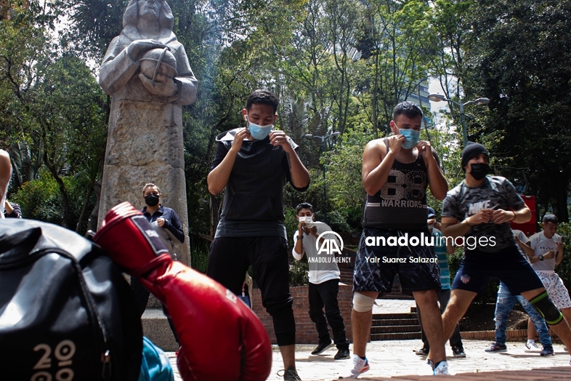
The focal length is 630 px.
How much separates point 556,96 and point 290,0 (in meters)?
12.9

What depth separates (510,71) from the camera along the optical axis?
28.4m

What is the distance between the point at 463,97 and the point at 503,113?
168 inches

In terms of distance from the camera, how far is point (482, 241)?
185 inches

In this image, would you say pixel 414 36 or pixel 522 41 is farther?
pixel 414 36

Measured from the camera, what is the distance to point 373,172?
14.4ft

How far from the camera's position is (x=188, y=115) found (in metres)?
20.6

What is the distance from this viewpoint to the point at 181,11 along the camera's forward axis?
19382 mm

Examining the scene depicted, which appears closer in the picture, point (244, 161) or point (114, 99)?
point (244, 161)

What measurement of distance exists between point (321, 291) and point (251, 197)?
4290mm

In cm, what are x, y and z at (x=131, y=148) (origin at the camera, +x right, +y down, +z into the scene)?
(-202, -55, 816)

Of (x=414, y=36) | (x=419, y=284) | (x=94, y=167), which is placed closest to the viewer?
(x=419, y=284)

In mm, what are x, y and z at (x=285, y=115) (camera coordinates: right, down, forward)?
(17, -4088, 33936)

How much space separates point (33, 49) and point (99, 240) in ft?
58.0

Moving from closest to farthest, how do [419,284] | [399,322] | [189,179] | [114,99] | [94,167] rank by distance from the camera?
[419,284], [114,99], [399,322], [94,167], [189,179]

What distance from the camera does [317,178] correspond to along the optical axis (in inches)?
1385

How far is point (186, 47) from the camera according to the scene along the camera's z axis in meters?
18.8

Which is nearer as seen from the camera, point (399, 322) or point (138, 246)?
point (138, 246)

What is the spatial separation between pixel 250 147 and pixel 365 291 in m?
1.27

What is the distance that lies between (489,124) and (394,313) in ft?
61.0

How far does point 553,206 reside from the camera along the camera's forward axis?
34075 mm

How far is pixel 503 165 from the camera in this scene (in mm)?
28576

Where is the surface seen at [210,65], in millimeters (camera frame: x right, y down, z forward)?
(-2479, -4131, 20493)
